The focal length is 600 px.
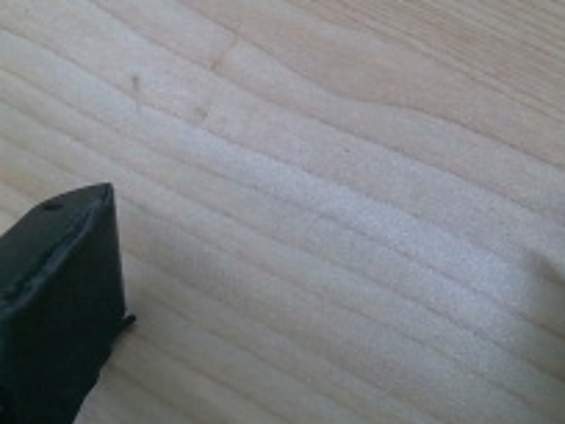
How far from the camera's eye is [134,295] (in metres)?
0.108

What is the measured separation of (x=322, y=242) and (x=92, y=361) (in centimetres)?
4.6

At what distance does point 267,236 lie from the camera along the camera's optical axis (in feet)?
0.367

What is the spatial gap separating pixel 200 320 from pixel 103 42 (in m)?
0.067

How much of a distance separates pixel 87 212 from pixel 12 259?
0.013 meters

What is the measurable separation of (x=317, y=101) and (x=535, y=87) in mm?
47

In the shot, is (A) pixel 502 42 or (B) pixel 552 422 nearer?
(B) pixel 552 422

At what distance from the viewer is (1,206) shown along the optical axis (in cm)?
11.6

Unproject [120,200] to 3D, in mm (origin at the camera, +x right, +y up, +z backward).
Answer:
(-31, 2, -116)

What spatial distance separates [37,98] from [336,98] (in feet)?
0.206

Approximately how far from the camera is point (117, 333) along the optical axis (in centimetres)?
10.3

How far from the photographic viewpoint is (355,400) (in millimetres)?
99

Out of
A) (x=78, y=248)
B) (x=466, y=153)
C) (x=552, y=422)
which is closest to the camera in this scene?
(x=78, y=248)

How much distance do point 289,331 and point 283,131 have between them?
4.0 cm

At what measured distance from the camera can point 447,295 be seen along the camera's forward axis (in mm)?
106

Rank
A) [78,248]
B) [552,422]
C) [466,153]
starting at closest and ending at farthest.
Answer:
[78,248] → [552,422] → [466,153]

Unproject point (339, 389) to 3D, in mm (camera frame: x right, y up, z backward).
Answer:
(9, -29, -100)

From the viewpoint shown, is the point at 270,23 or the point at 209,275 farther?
the point at 270,23

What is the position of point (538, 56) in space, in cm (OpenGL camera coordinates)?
(5.6, 3.4, -12.8)

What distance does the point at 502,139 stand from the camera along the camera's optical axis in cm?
11.9

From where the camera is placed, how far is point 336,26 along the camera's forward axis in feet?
0.435

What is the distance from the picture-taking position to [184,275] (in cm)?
10.9

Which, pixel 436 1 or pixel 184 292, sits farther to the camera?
pixel 436 1
